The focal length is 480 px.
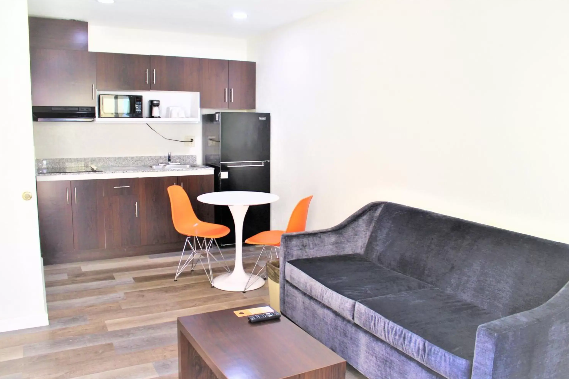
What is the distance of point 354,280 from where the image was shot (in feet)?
10.5

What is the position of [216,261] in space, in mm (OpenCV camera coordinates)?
(-754, 803, 5377)

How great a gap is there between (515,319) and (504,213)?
110 cm

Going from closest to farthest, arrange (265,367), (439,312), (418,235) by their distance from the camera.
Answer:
(265,367)
(439,312)
(418,235)

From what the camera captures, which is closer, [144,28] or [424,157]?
[424,157]

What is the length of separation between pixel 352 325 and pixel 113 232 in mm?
3455

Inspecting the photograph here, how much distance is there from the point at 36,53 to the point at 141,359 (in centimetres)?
361

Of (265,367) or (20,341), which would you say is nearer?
(265,367)

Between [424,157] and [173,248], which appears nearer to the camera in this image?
[424,157]

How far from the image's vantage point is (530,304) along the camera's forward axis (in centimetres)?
251

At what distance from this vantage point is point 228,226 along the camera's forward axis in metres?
5.94

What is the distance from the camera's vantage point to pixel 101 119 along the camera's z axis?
5.52 metres

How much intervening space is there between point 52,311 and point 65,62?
2759 mm

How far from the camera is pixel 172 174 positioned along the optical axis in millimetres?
5623

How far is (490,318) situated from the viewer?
2.61m

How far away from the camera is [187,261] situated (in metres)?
5.04

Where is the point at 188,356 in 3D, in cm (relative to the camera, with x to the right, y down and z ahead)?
(-54, 94, 271)

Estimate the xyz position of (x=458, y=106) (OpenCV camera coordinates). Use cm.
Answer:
(119, -57, 331)

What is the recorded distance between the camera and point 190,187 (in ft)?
18.8

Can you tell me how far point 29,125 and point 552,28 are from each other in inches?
136

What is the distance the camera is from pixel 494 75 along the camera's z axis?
304 cm

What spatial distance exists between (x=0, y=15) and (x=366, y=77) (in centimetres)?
280

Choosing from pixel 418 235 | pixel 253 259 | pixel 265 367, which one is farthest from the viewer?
pixel 253 259
